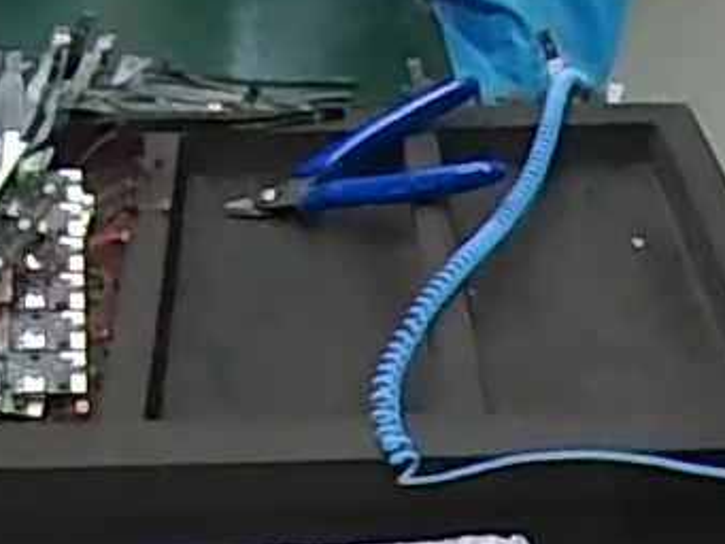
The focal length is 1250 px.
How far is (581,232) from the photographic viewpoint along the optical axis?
21.22 inches

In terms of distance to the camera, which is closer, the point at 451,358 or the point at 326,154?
the point at 451,358

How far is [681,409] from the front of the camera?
43.7cm

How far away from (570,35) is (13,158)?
701 millimetres

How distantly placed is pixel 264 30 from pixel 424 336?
377 millimetres

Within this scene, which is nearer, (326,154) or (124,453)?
(124,453)

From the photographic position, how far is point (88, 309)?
48.2 cm

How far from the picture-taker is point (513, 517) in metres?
0.439

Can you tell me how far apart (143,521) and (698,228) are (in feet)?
0.918

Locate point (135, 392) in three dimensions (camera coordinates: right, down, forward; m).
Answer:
(-0.080, 0.042, 0.440)

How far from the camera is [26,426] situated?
16.38 inches

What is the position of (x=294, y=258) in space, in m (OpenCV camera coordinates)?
(-0.029, -0.006, 0.525)

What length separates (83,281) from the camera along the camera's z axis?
0.493 metres

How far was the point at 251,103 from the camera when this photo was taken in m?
0.709

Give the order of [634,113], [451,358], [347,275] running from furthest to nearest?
[634,113], [347,275], [451,358]

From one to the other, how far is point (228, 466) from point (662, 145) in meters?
0.281

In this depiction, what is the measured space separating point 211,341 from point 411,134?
14.3cm

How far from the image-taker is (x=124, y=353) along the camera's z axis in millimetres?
464

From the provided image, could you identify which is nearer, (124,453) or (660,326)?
(124,453)

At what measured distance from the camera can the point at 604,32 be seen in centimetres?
115.9

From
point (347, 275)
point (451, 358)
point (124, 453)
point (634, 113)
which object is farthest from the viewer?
point (634, 113)

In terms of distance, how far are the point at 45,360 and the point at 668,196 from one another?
28.5 cm

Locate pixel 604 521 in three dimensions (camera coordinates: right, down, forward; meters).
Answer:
(0.085, 0.088, 0.441)
